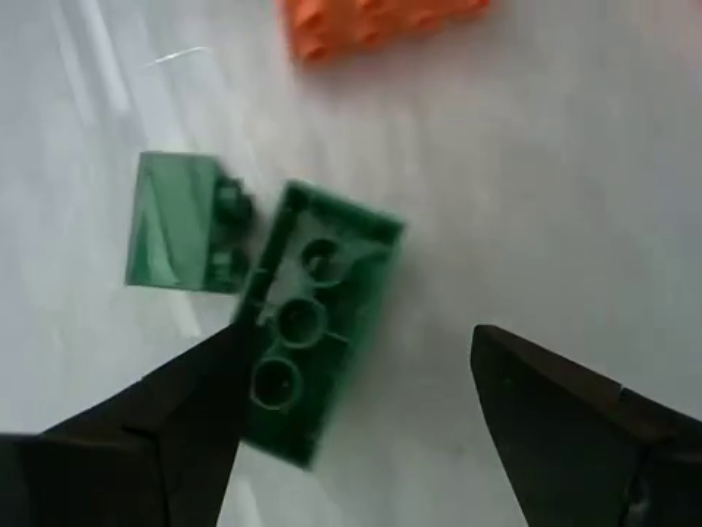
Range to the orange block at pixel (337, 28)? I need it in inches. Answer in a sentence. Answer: Looking through the camera, the orange block at pixel (337, 28) is about 5.0 in away.
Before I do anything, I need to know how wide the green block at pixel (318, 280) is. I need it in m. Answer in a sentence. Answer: Side to side, the width of the green block at pixel (318, 280) is about 0.033 m.
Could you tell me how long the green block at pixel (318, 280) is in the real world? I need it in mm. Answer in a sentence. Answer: The estimated length of the green block at pixel (318, 280) is 64 mm.
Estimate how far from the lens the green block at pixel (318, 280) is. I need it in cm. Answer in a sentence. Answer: From the viewpoint of this photo, the green block at pixel (318, 280) is 11.9 cm away.
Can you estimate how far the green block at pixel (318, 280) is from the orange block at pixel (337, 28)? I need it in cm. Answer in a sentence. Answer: The real-world distance between the orange block at pixel (337, 28) and the green block at pixel (318, 280) is approximately 6.8 cm.
